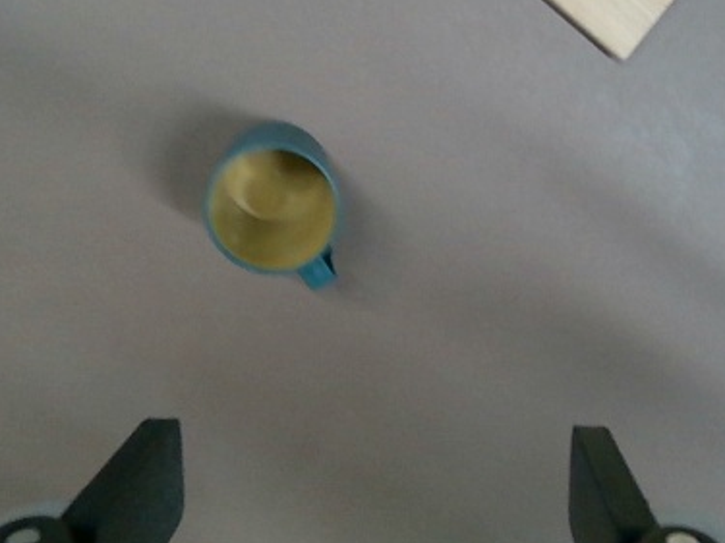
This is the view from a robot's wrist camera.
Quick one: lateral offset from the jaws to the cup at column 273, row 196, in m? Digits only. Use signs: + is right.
-0.100
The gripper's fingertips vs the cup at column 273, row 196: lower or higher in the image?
lower
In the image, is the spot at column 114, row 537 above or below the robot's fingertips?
below
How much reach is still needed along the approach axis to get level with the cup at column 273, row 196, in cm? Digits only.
38.8
